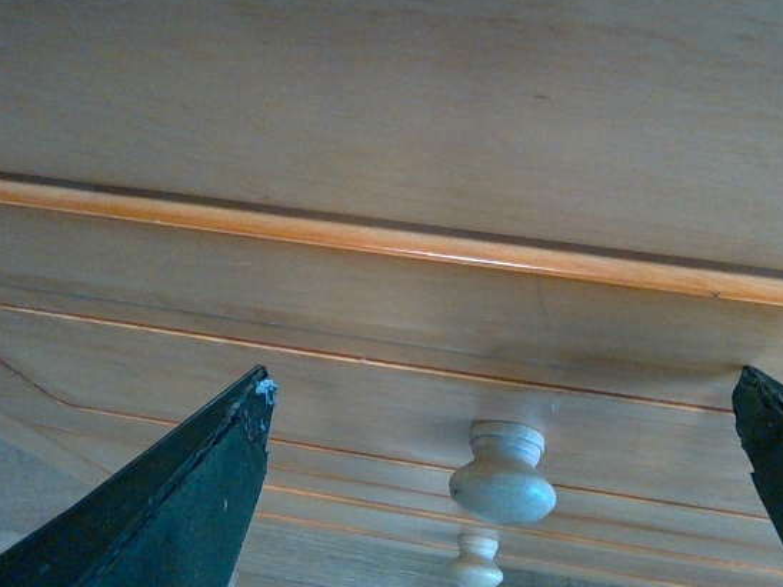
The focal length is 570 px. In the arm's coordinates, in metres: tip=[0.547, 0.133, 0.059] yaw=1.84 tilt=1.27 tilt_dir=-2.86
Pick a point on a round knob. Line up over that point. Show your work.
Round knob: pixel (500, 487)
Spot straight below the gripper: (491, 378)
Error right in the picture ≈ 0.003 m
Error up in the picture ≈ -0.006 m
Picture right, in the arm's axes = (cos(yaw), sin(yaw)) = (cos(1.84), sin(1.84)) = (-0.266, 0.964)
Picture up, in the arm's axes = (-sin(yaw), cos(yaw)) = (-0.964, -0.266)
Move = error right * picture right + error up * picture up = 0.003 * (-0.266, 0.964) + (-0.006) * (-0.964, -0.266) = (0.005, 0.004) m
New position = tip + move = (0.547, 0.133) + (0.005, 0.004) = (0.552, 0.137) m
Distance to move = sqrt(0.005^2 + 0.004^2) = 0.006 m
Lined up before moving (within 0.02 m)? 0.006 < 0.02, so yes
